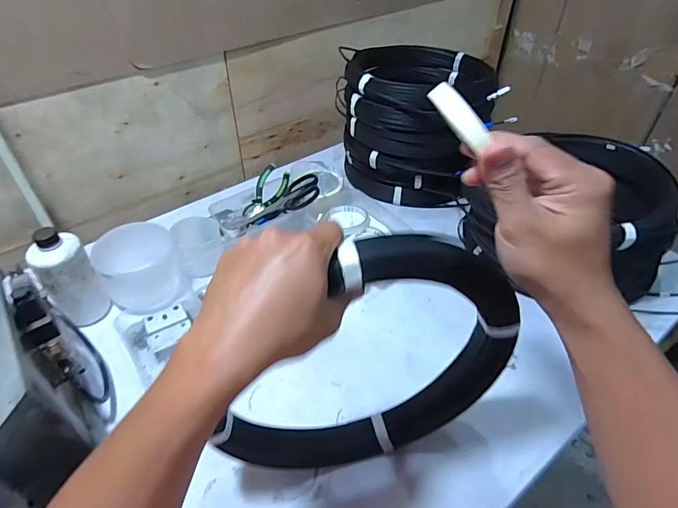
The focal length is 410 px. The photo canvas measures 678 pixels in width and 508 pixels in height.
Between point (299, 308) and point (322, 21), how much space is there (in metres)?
0.934

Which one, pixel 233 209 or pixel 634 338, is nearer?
pixel 634 338

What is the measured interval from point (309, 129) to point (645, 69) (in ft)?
2.869

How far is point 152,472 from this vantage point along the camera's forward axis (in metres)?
0.224

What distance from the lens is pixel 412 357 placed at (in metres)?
0.596

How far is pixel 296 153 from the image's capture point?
44.84 inches

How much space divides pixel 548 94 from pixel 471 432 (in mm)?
1200

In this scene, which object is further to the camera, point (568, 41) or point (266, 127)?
point (568, 41)

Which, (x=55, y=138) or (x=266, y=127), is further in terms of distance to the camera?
(x=266, y=127)

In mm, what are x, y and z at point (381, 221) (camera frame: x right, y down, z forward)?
(74, -58, 747)

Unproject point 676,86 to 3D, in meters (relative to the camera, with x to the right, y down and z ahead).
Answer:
(0.835, -0.417, 1.102)

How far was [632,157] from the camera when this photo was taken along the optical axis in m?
0.672

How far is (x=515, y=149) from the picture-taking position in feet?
0.899

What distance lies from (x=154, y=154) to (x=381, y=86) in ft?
1.666

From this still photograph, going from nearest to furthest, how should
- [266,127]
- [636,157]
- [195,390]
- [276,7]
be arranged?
[195,390] < [636,157] < [276,7] < [266,127]

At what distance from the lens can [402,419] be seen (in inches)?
18.82

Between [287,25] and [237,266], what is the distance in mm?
857

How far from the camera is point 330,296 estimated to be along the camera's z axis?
30.5 centimetres

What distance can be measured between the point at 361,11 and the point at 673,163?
3.008ft

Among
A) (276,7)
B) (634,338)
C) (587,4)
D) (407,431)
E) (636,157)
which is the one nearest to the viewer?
(634,338)

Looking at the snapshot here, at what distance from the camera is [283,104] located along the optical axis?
40.91 inches

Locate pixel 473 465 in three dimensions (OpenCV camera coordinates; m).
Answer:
(0.149, 0.238, 0.480)

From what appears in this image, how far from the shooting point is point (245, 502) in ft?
1.474
